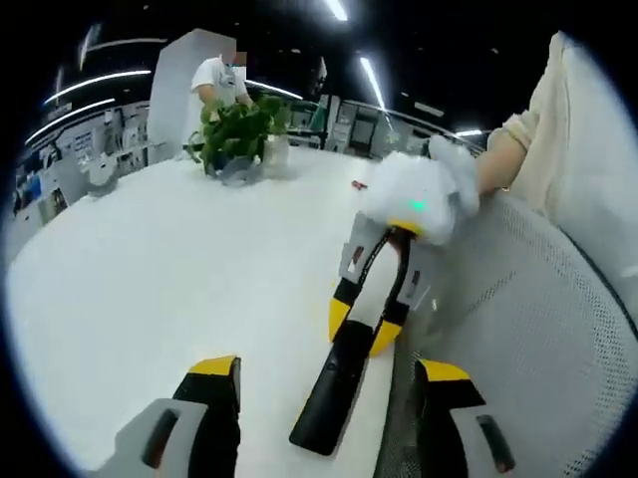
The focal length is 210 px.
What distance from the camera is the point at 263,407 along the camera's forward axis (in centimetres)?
14.7

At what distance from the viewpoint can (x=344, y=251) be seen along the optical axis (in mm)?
207

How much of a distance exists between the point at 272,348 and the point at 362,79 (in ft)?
15.00

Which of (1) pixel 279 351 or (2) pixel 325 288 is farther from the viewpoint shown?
(2) pixel 325 288

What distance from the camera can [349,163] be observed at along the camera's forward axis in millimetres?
1200

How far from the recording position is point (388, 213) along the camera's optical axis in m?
0.14

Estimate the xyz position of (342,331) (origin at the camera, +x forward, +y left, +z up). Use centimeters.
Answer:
(22.9, -1.4, -8.6)

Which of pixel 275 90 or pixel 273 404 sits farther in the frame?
pixel 275 90

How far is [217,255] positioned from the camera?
0.30 metres

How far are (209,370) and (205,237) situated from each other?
1.040 feet

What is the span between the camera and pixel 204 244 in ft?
1.04

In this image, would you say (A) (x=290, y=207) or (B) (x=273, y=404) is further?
(A) (x=290, y=207)

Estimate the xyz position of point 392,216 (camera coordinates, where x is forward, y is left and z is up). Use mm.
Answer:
(136, -42, 26)

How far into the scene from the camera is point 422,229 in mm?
130

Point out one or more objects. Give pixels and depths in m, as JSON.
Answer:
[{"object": "potted plant", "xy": [237, 133], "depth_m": 0.538}, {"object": "remote", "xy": [339, 393], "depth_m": 0.168}]

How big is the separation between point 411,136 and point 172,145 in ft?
16.04

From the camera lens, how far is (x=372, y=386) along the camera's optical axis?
183 mm

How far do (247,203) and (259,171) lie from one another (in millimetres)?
250
